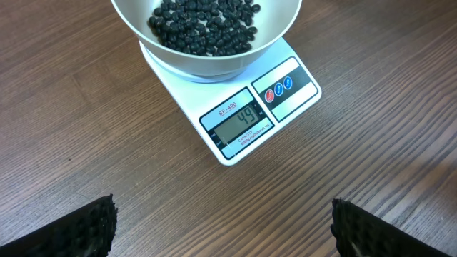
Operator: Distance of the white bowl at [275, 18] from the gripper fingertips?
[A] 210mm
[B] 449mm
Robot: [A]
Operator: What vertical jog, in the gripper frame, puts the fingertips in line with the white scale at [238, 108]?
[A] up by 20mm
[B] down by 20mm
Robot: [B]
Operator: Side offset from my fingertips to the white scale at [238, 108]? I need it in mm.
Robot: Right by 11mm
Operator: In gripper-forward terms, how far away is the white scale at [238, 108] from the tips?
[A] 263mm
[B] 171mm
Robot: [B]
